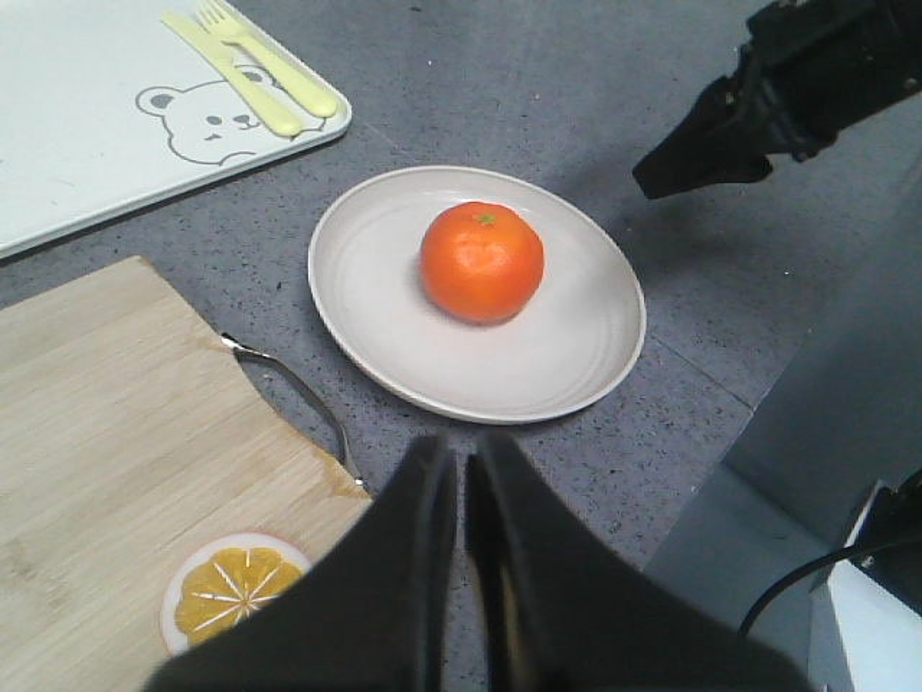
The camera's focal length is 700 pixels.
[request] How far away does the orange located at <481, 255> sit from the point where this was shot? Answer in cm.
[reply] 38.6
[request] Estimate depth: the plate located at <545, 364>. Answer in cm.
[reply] 41.2
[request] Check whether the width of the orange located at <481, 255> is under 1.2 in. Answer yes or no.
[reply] no
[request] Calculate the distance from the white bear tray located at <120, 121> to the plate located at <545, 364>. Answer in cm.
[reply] 31.5
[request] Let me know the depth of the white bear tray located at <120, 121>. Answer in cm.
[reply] 46.3
